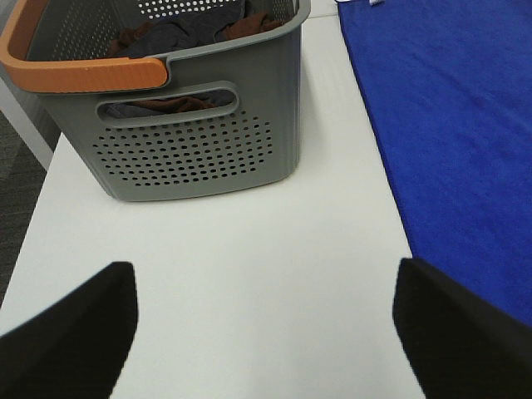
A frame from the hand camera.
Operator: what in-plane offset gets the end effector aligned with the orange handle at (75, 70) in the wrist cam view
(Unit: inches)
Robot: Move the gripper 5.5 inches left and 1.6 inches up.
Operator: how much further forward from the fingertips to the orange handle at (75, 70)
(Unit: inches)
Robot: Estimated 8.6 inches.
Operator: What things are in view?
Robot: Laundry basket, dark fabric, blue cloth, white table
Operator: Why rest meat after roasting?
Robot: Resting lets the juices settle back into the meat so it stays moist when cut.
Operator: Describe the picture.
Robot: A perforated plastic basket holding dark fabric sits on a white surface beside a blue cloth, with dark gripper fingers at the bottom edge.
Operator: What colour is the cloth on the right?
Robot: Blue
